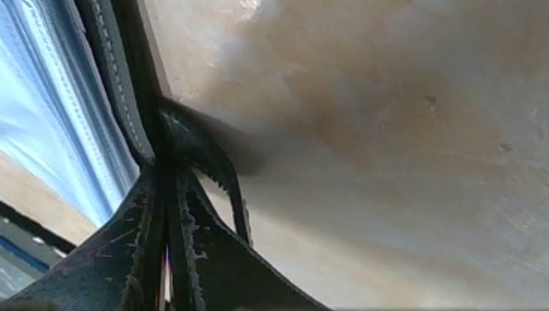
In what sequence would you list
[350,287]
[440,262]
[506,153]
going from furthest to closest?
[350,287] → [440,262] → [506,153]

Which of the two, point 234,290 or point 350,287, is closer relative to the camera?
point 234,290

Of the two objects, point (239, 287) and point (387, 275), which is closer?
point (239, 287)

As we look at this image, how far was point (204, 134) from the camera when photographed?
123 millimetres

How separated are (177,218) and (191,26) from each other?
32mm

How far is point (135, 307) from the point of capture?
7.6 centimetres

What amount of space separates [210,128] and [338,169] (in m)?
0.026

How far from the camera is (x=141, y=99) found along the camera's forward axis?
0.115 m

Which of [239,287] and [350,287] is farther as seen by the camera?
[350,287]

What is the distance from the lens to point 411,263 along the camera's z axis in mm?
127

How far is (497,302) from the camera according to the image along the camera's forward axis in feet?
0.404

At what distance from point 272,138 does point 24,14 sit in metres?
0.046

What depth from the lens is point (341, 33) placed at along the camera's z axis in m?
0.081

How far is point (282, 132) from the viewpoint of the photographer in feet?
0.361

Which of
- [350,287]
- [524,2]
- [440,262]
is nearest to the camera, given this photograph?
[524,2]

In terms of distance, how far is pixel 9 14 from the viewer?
0.098 meters

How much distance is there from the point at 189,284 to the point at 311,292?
95 mm

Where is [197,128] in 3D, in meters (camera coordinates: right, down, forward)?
(-0.015, -0.005, 0.122)

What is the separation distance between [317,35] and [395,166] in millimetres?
27

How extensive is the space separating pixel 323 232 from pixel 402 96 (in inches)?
2.21

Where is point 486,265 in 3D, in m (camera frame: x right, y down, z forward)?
(0.034, 0.017, 0.113)

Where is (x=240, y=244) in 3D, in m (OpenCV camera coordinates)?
(-0.005, 0.013, 0.099)

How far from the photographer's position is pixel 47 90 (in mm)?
116
